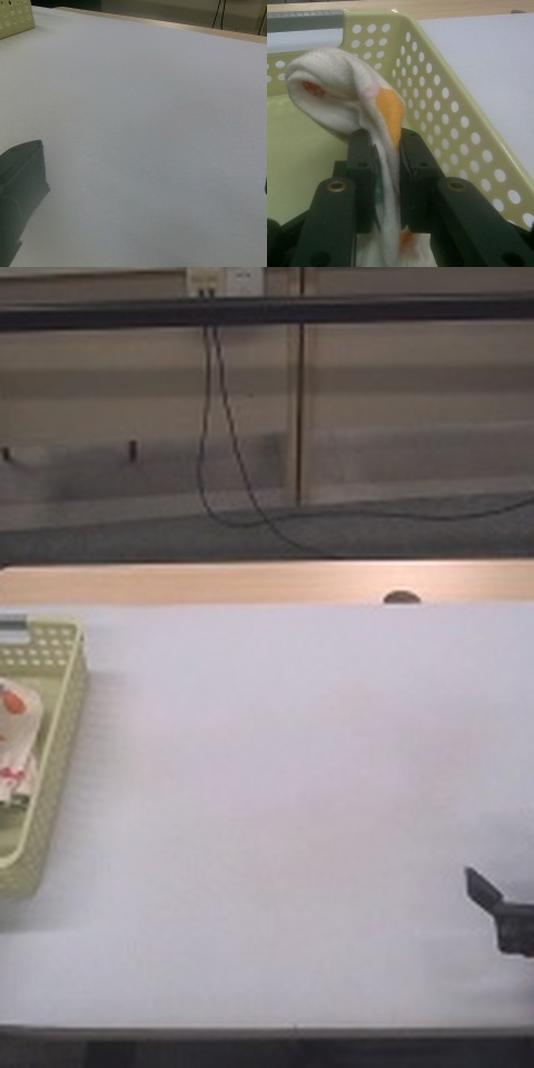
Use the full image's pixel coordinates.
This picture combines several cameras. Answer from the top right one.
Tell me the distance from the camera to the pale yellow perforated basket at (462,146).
19.8 cm
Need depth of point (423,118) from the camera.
23.7 cm
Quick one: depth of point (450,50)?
36.8 cm
